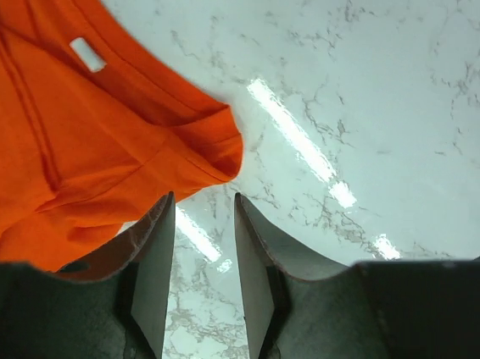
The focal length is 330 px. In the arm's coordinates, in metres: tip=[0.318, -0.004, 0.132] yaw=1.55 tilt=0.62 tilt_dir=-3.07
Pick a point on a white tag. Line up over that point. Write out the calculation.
White tag: pixel (88, 54)
Going straight down, the gripper lands at: (213, 150)
Error right in the picture ≈ -0.092 m
Error up in the picture ≈ 0.070 m
Picture right, in the arm's axes = (cos(yaw), sin(yaw)) = (cos(1.55), sin(1.55)) = (0.021, 1.000)
Picture up, in the arm's axes = (-sin(yaw), cos(yaw)) = (-1.000, 0.021)
Move = error right * picture right + error up * picture up = -0.092 * (0.021, 1.000) + 0.070 * (-1.000, 0.021) = (-0.072, -0.091) m
Goal = tip + move = (0.318, -0.004) + (-0.072, -0.091) = (0.246, -0.095) m
Length of the move = sqrt((-0.072)^2 + (-0.091)^2) = 0.116 m
Already lined up (within 0.02 m)? 0.116 >= 0.02, so no
